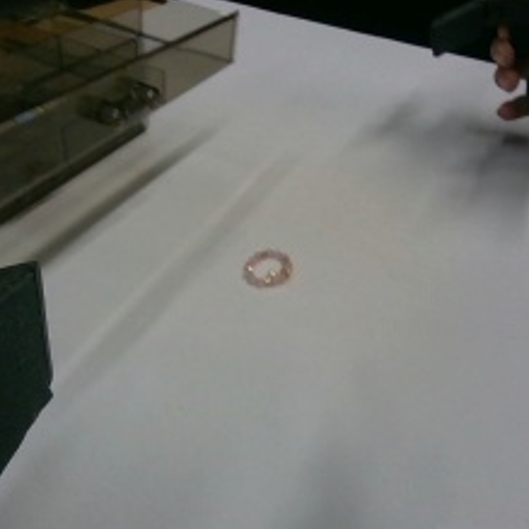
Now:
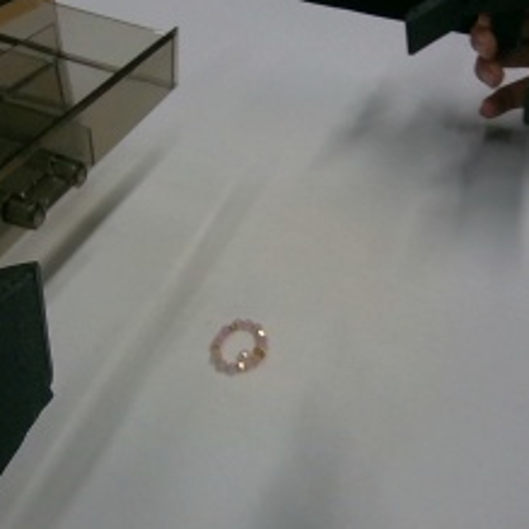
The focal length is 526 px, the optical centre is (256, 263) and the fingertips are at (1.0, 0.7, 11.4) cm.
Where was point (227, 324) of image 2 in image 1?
[259, 251]
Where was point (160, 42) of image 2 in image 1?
[222, 20]
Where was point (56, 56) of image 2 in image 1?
[137, 35]
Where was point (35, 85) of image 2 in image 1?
[119, 50]
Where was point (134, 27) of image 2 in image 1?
[201, 9]
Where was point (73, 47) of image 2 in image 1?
[151, 28]
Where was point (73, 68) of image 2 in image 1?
[149, 43]
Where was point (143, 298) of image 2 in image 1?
[189, 229]
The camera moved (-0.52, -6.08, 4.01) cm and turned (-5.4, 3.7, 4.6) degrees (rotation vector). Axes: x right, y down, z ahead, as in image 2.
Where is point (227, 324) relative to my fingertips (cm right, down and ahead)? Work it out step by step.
Match in image 1: (259, 251)
Lens distortion: small
Without the rotation = (259, 251) rotated by (5.4, -3.7, -4.6) degrees = (222, 202)
Parallax in y = 202 − 324 = -122 px
Pixels from centre = 202 − 263 = -61 px
Depth = (focal length × move down − pixels from centre × move ahead) ÷ parallax = (526 × (-6.08) − (-61) × 4.01) ÷ (-122) = (-3198.08 − (-244.61)) ÷ (-122) = -2953.47 ÷ (-122) = 24.2 cm
Right of the camera = (x − centre x) × depth ÷ focal length = (227 − 256) × 24.2 ÷ 526 = -1.3 cm
Down from the camera = (y − centre y) × depth ÷ focal length = (324 − 263) × 24.2 ÷ 526 = 2.8 cm
From the fingertips = (right, down, depth) − fingertips = (-1.3, 2.8, 24.2) − (1.0, 0.7, 11.4) = (-2.3, 2.1, 12.8) cm
Between the fingers? no
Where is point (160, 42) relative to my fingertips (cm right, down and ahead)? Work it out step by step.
Match in image 1: (222, 20)
Lens distortion: small
Without the rotation = (222, 20) rotated by (5.4, -3.7, -4.6) degrees = (162, -40)
Parallax in y = -40 − 42 = -82 px
Pixels from centre = -40 − 263 = -303 px
Depth = (focal length × move down − pixels from centre × move ahead) ÷ parallax = (526 × (-6.08) − (-303) × 4.01) ÷ (-82) = (-3198.08 − (-1215.03)) ÷ (-82) = -1983.05 ÷ (-82) = 24.2 cm
Right of the camera = (x − centre x) × depth ÷ focal length = (160 − 256) × 24.2 ÷ 526 = -4.4 cm
Down from the camera = (y − centre y) × depth ÷ focal length = (42 − 263) × 24.2 ÷ 526 = -10.2 cm
From the fingertips = (right, down, depth) − fingertips = (-4.4, -10.2, 24.2) − (1.0, 0.7, 11.4) = (-5.4, -10.9, 12.8) cm
Between the fingers? no
